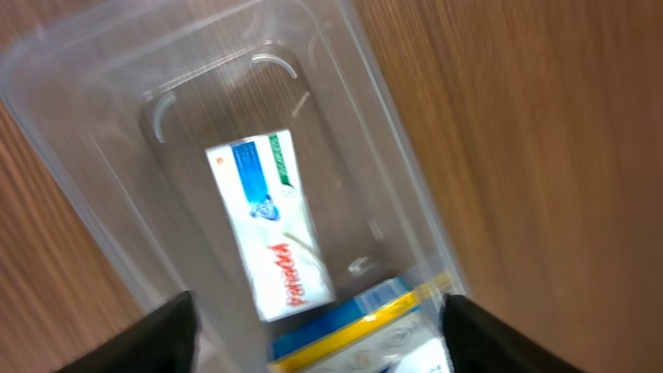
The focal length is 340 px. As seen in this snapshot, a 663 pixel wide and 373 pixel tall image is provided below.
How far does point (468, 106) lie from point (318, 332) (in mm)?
204

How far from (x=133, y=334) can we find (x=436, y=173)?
237 millimetres

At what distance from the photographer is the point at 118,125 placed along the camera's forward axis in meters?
0.21

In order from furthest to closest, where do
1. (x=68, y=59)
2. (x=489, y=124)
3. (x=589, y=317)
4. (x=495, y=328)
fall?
(x=589, y=317) > (x=489, y=124) > (x=68, y=59) > (x=495, y=328)

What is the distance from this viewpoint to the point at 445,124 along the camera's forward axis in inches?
10.21

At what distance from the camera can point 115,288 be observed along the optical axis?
22.8cm

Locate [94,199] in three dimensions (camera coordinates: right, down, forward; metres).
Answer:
(-0.152, 0.009, 0.217)

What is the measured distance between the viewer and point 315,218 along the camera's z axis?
0.25 metres

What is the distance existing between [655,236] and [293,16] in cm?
39.0

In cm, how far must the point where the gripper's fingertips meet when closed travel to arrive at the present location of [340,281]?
17.1

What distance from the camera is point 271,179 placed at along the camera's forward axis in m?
0.20

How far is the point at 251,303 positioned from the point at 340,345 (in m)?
0.07

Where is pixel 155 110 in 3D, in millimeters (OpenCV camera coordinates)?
(-111, -48, 216)

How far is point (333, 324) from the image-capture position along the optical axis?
241 millimetres

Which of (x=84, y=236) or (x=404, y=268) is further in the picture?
(x=404, y=268)

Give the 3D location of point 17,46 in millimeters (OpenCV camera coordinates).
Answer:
(-183, -82, 196)

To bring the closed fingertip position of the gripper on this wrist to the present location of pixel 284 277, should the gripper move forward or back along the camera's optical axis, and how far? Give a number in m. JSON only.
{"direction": "forward", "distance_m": 0.124}

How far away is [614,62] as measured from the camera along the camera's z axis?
28.2cm

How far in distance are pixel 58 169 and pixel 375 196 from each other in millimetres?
212

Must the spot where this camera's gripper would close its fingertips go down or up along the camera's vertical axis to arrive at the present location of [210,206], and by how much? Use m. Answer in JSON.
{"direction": "up", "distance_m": 0.020}

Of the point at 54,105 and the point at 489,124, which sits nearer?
the point at 54,105

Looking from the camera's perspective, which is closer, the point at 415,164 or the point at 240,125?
the point at 240,125

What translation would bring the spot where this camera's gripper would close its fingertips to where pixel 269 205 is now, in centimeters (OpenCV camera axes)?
(-3.6, -2.2, 11.1)

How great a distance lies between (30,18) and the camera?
7.66 inches

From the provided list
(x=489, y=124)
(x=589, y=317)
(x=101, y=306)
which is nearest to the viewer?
(x=101, y=306)

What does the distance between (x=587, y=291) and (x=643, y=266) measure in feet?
0.22

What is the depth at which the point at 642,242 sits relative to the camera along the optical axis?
0.32m
